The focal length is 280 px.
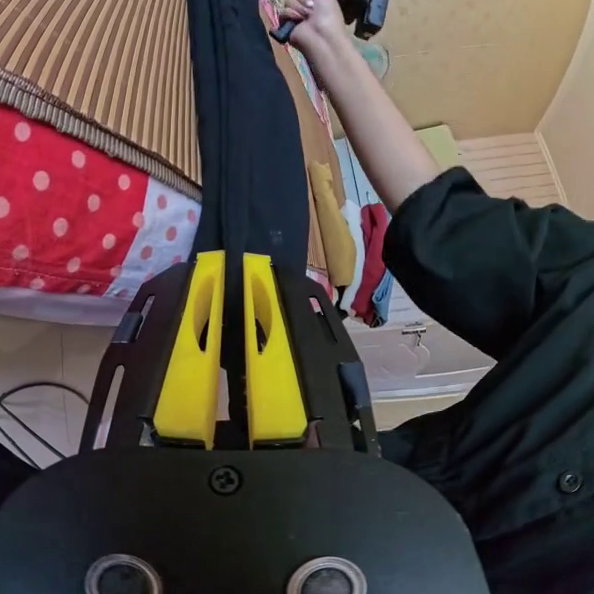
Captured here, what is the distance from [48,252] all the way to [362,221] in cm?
110.6

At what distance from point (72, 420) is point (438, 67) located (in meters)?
3.19

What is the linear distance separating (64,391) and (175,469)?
101.4 cm

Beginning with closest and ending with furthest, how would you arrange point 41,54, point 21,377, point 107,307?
1. point 41,54
2. point 107,307
3. point 21,377

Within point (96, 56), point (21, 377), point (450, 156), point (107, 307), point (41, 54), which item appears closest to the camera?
point (41, 54)

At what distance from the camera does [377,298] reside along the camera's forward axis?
41.07 inches

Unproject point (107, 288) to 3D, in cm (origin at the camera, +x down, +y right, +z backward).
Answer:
(-0.3, -13.4, -17.2)

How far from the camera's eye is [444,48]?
4.987 ft

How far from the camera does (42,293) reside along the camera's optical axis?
0.13 metres

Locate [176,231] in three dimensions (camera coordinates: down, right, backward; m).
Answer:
(-0.052, -0.096, -0.208)

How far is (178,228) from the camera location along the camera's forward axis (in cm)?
20.9

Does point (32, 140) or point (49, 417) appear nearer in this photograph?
point (32, 140)

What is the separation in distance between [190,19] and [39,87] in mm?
267

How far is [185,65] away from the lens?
0.713 ft

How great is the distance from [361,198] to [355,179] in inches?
8.04

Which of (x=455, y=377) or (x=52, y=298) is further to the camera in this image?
(x=455, y=377)

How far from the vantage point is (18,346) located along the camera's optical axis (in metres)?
0.56

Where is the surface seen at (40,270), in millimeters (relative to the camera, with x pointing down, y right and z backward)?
(-11, -143, -116)

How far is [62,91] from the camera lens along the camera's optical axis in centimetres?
9.3

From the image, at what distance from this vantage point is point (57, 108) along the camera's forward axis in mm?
92

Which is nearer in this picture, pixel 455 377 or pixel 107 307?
pixel 107 307

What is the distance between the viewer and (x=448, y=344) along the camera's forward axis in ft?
8.95

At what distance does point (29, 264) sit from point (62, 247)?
0.02 m
